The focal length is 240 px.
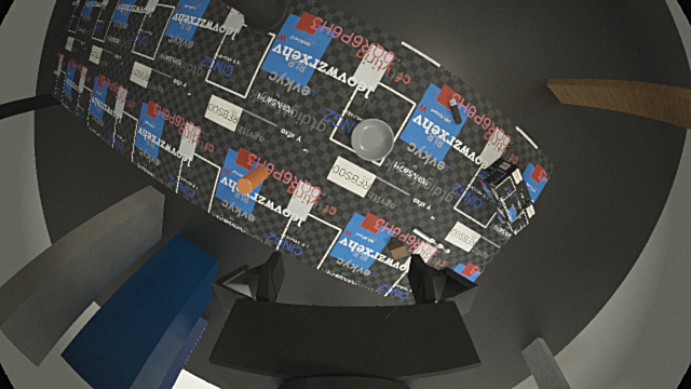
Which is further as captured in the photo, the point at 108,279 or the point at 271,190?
the point at 108,279

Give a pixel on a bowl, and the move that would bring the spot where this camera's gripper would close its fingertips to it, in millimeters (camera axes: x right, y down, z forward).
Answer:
(373, 139), offset (51, -157, 264)

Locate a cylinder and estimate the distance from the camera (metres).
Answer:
[252, 179], 0.401 metres

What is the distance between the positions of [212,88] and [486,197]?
0.64m

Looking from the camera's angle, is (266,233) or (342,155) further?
(266,233)

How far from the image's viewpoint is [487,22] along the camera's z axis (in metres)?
0.92

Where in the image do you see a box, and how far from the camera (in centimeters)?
[507, 193], 38.6 centimeters

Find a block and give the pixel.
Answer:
[398,250]

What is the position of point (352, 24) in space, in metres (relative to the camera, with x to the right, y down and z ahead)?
(0.013, -0.315, 0.365)

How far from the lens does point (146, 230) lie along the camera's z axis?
4.164 feet

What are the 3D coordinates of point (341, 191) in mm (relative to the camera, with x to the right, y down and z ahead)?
(-8, -5, 484)

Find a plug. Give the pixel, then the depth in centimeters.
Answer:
(455, 111), 40.7 centimeters

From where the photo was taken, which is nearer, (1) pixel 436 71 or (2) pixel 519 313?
(1) pixel 436 71

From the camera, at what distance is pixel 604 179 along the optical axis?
1174 mm

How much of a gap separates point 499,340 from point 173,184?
9.692 ft

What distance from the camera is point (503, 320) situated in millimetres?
1717

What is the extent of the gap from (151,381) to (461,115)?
1.86m

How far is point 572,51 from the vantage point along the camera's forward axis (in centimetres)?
87.9

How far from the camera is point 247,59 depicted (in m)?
0.39

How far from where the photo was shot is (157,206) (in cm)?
132.7

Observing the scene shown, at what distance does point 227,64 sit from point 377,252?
0.53 meters

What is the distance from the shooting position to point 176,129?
1.463 ft
